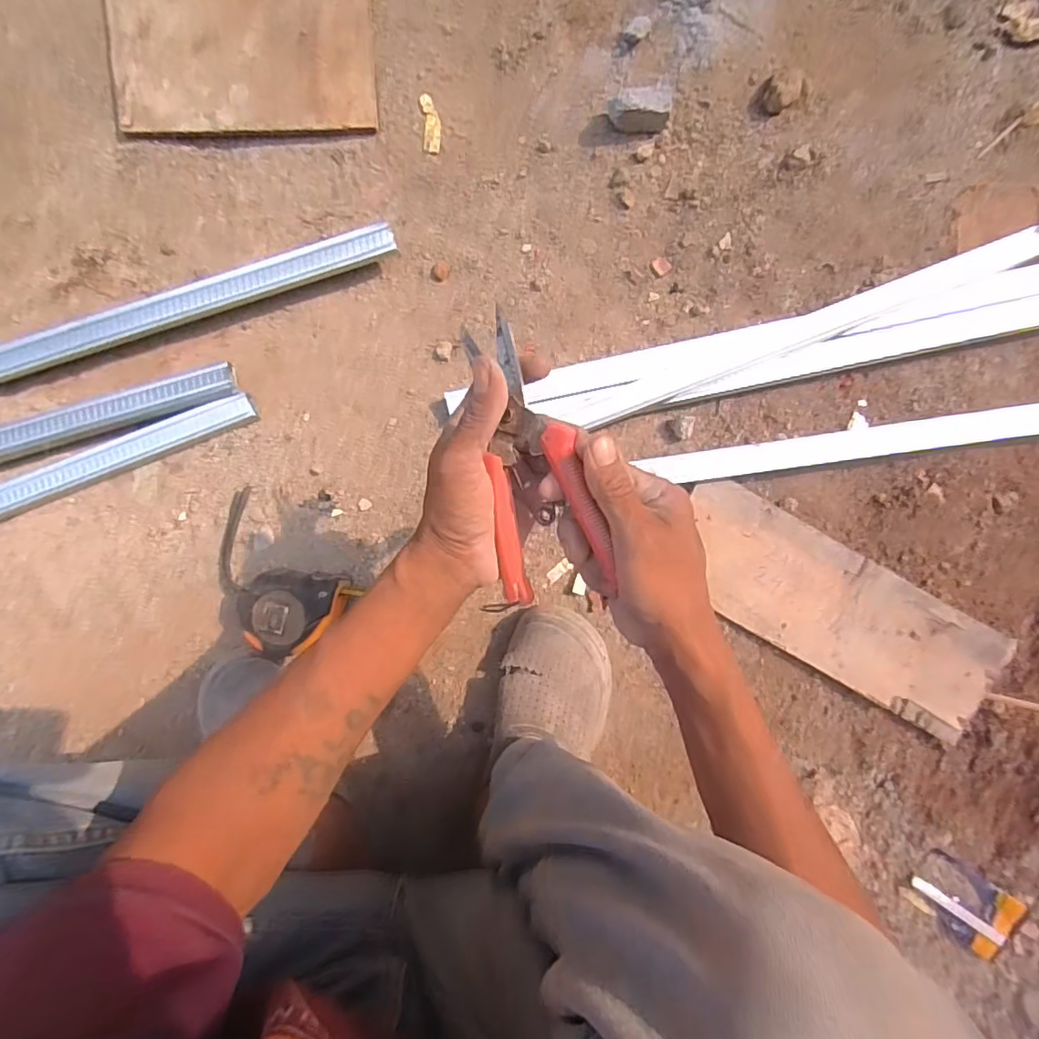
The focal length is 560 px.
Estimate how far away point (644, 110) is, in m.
0.521
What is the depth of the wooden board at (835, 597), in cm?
54.8
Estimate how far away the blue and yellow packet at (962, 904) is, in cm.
55.5
